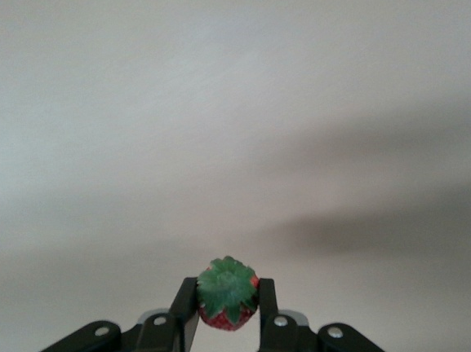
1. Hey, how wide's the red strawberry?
2.8 centimetres
